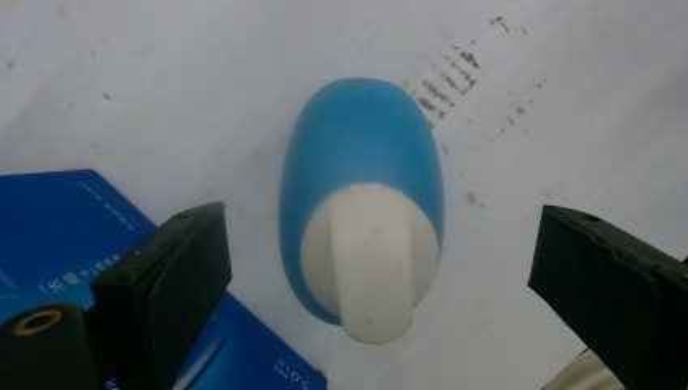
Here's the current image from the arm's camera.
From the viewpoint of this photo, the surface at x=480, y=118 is 26.5 centimetres away.
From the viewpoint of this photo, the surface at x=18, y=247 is 16.6 centimetres away.
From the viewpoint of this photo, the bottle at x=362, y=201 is 8.1 centimetres away.
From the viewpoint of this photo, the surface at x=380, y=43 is 25.6 centimetres away.
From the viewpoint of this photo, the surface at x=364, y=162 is 9.3 centimetres away.
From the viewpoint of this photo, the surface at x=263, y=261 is 27.6 centimetres away.
